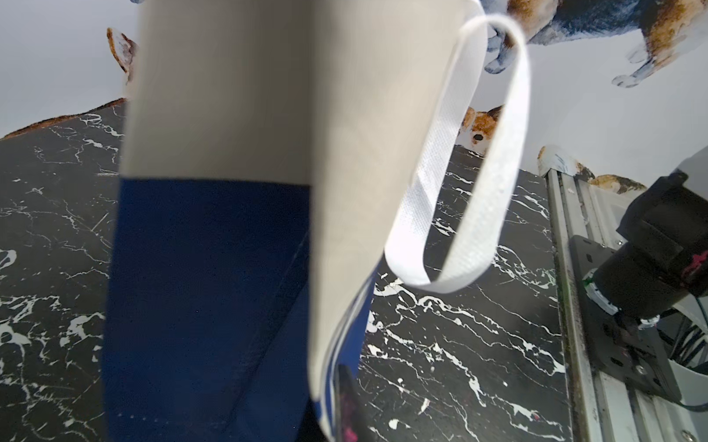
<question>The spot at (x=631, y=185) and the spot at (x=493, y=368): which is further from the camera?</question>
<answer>spot at (x=631, y=185)</answer>
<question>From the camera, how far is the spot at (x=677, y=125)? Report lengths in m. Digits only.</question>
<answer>0.503</answer>
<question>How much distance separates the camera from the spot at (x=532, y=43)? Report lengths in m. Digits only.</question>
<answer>0.520</answer>
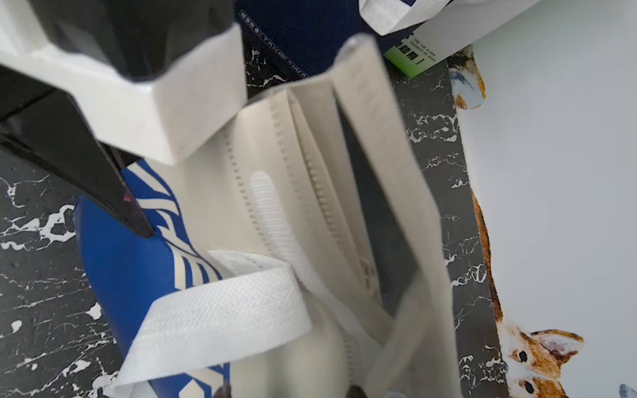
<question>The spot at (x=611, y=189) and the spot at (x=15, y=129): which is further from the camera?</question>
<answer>spot at (x=611, y=189)</answer>
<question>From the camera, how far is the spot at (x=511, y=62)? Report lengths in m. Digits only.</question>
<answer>0.494</answer>
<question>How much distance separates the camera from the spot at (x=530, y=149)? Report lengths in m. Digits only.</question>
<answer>0.493</answer>
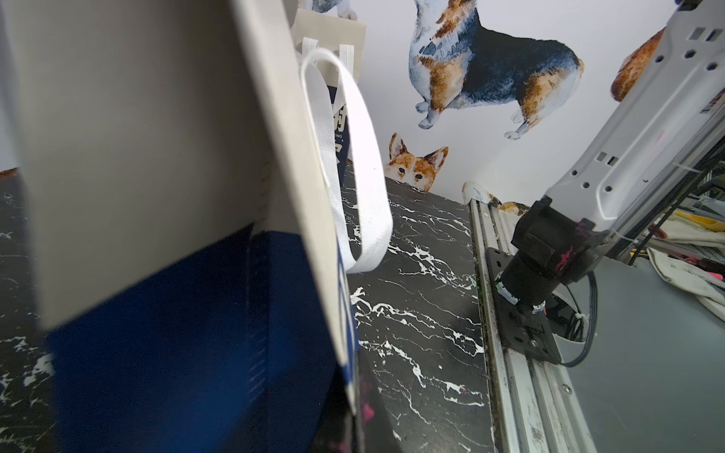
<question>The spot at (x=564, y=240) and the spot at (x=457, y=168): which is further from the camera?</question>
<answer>spot at (x=457, y=168)</answer>
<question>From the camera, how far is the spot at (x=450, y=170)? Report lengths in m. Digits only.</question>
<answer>0.651</answer>
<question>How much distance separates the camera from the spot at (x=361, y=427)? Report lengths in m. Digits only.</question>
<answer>0.061</answer>
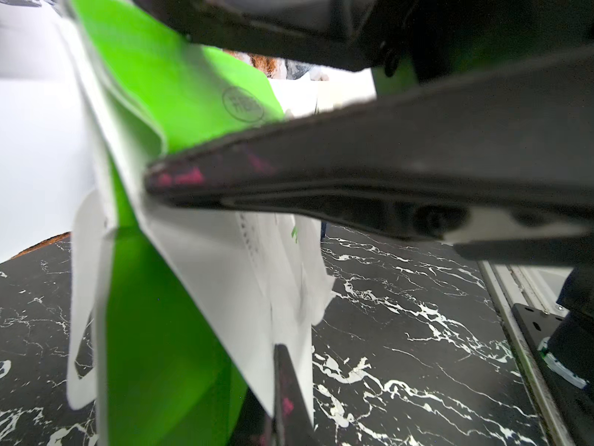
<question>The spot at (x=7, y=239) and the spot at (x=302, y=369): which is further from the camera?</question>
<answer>spot at (x=7, y=239)</answer>
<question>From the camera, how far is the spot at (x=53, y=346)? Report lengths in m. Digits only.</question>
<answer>0.248</answer>
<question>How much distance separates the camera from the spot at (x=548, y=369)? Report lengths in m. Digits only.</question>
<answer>0.327</answer>
